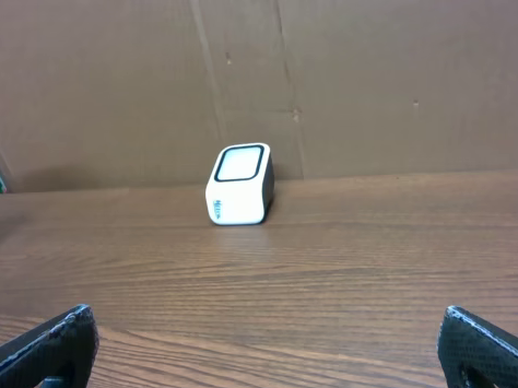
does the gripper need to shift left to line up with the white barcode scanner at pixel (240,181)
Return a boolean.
true
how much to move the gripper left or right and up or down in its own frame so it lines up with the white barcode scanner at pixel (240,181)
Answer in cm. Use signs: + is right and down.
[-4, 13]
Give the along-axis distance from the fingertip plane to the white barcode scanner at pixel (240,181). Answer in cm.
41
